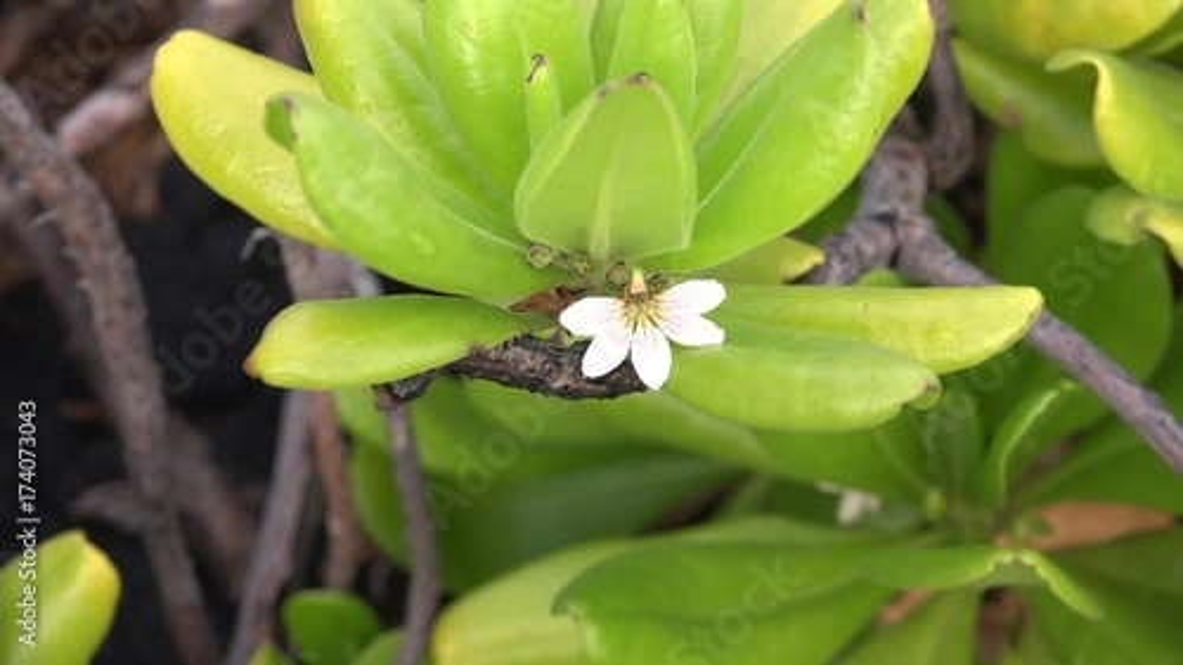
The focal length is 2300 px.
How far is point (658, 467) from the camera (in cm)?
43.0
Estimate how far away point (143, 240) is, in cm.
52.9
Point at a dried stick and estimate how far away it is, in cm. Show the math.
Pixel: (299, 469)
Edges: (242, 663), (327, 252)
Span in pixels = sqrt((327 - 242)**2 + (663 - 252)**2) = 420 px
Physical span ~ 7.6 cm
Depth = focal length * physical span / span in pixels = 2300 * 7.6 / 420 = 41.6 cm
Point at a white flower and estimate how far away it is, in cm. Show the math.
Pixel: (644, 327)
Edges: (571, 332), (725, 297)
Span in pixels = sqrt((725 - 571)**2 + (332 - 297)**2) = 158 px
Physical span ~ 2.1 cm
Depth = focal length * physical span / span in pixels = 2300 * 2.1 / 158 = 30.6 cm
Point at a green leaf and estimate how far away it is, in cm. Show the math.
Pixel: (516, 488)
Edges: (356, 488), (734, 474)
Span in pixels = sqrt((734 - 356)**2 + (488 - 474)**2) = 378 px
Physical span ~ 7.1 cm
Depth = focal length * physical span / span in pixels = 2300 * 7.1 / 378 = 43.2 cm
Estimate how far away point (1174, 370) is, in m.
0.391
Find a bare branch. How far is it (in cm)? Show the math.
Pixel: (545, 370)
Edges: (448, 365), (644, 386)
Span in pixels = sqrt((644 - 448)**2 + (386 - 365)**2) = 197 px
Physical span ~ 2.6 cm
Depth = focal length * physical span / span in pixels = 2300 * 2.6 / 197 = 30.4 cm
